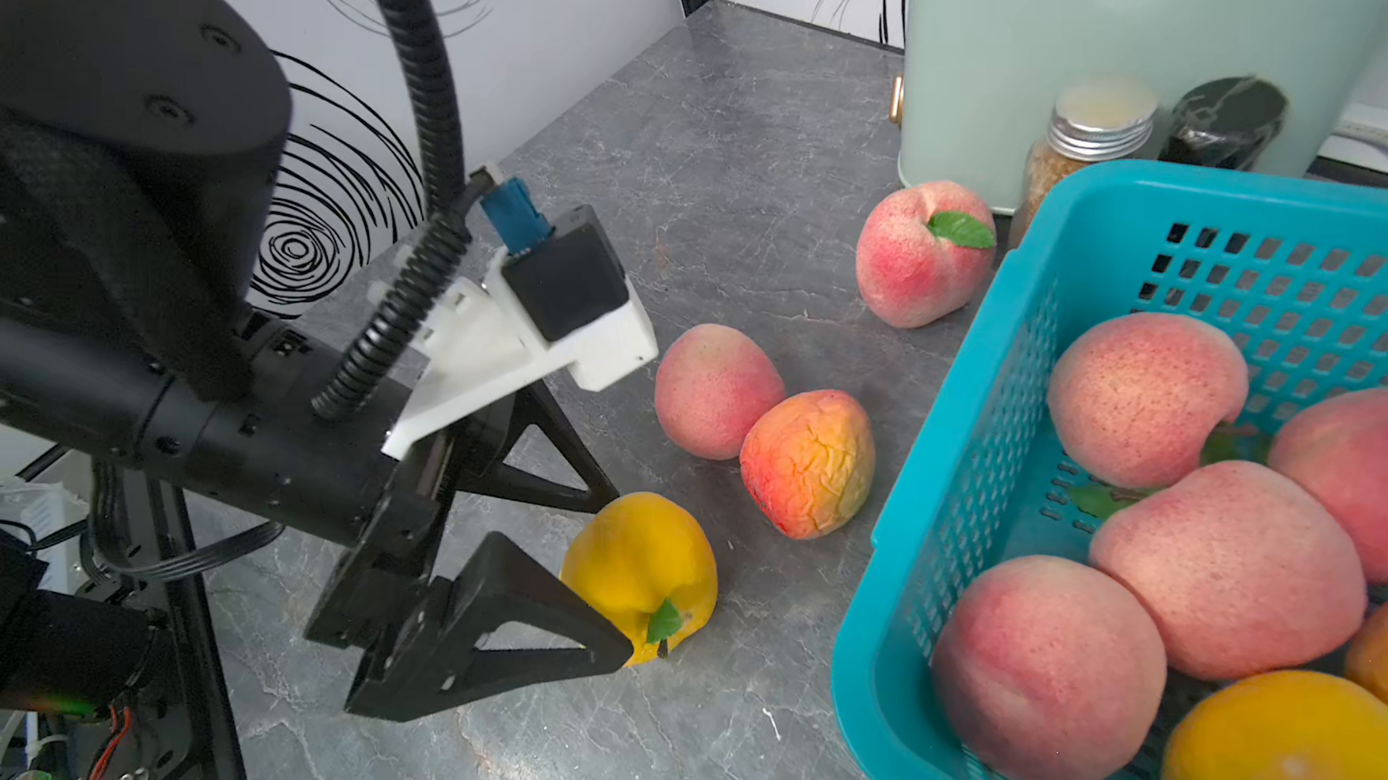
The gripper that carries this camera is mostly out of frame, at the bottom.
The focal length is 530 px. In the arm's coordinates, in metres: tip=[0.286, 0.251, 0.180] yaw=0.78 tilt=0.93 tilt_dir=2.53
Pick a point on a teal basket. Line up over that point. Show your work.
Teal basket: pixel (1356, 287)
Where the gripper would land: (830, 748)
Gap right in the image ≈ 0.223 m
Gap up in the image ≈ 0.156 m
Image right, in the arm's axes = (cos(yaw), sin(yaw)) = (cos(0.78), sin(0.78)) = (0.711, 0.703)
Image up, in the arm's axes = (-sin(yaw), cos(yaw)) = (-0.703, 0.711)
Move = gap right × image right + gap up × image up = 0.223 × (0.711, 0.703) + 0.156 × (-0.703, 0.711) = (0.049, 0.268) m
Target = tip + move = (0.286, 0.251) + (0.049, 0.268) = (0.335, 0.519) m
Length of the move = √(0.049² + 0.268²) = 0.272 m
Lined up to begin with (within 0.02 m)? 0.272 ≥ 0.02, so no
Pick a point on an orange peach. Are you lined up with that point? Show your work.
Orange peach: pixel (809, 449)
Where the gripper would land: (830, 748)
Gap right in the image ≈ 0.001 m
Gap up in the image ≈ 0.120 m
Image right, in the arm's axes = (cos(yaw), sin(yaw)) = (cos(0.78), sin(0.78)) = (0.711, 0.703)
Image up, in the arm's axes = (-sin(yaw), cos(yaw)) = (-0.703, 0.711)
Move = gap right × image right + gap up × image up = 0.001 × (0.711, 0.703) + 0.120 × (-0.703, 0.711) = (-0.084, 0.086) m
Target = tip + move = (0.286, 0.251) + (-0.084, 0.086) = (0.202, 0.337) m
Length of the move = √((-0.084)² + 0.086²) = 0.120 m
Lined up (within 0.02 m)? 0.120 ≥ 0.02, so no
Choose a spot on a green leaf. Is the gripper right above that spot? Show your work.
Green leaf: pixel (951, 224)
Where the gripper would land: (830, 748)
Gap right in the image ≈ 0.086 m
Gap up in the image ≈ 0.244 m
Image right, in the arm's axes = (cos(yaw), sin(yaw)) = (cos(0.78), sin(0.78)) = (0.711, 0.703)
Image up, in the arm's axes = (-sin(yaw), cos(yaw)) = (-0.703, 0.711)
Move = gap right × image right + gap up × image up = 0.086 × (0.711, 0.703) + 0.244 × (-0.703, 0.711) = (-0.110, 0.234) m
Target = tip + move = (0.286, 0.251) + (-0.110, 0.234) = (0.176, 0.485) m
Length of the move = √((-0.110)² + 0.234²) = 0.259 m
Lined up (within 0.02 m)? 0.259 ≥ 0.02, so no
